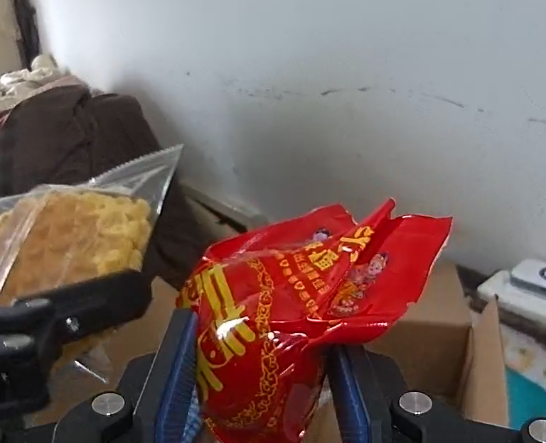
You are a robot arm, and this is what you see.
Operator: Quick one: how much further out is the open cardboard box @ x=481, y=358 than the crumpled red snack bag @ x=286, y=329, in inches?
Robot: 6
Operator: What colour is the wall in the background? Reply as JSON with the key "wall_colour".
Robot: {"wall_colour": "white"}
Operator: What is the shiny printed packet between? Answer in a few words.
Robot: The gripper's two fingers
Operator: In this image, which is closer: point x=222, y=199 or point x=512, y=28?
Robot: point x=512, y=28
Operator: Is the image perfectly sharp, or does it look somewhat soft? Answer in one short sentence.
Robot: The image looks somewhat soft, with fine details slightly blurred.
